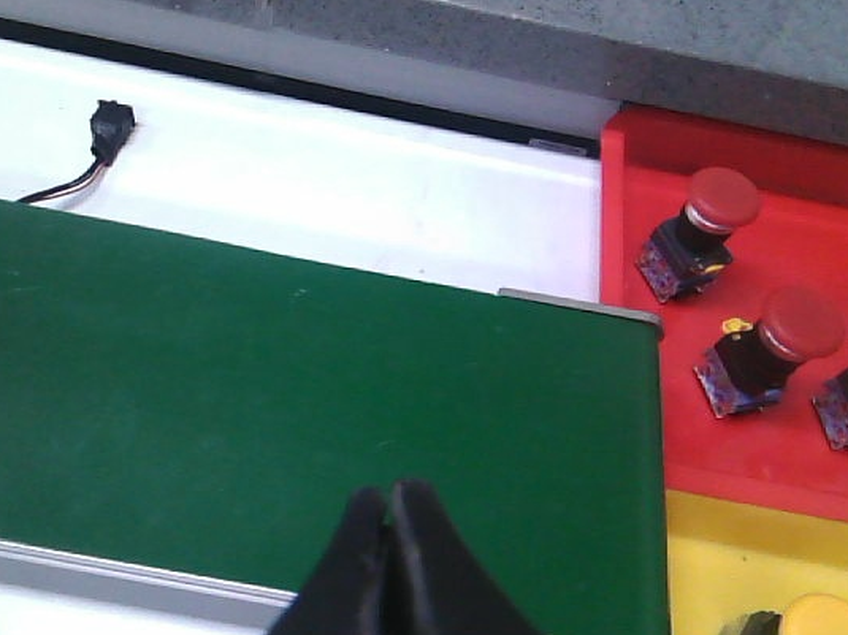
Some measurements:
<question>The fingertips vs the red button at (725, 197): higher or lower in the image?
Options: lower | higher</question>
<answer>lower</answer>
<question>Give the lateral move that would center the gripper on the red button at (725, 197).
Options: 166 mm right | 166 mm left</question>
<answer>166 mm right</answer>
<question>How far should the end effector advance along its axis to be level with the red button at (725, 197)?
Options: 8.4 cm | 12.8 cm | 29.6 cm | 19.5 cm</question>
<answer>29.6 cm</answer>
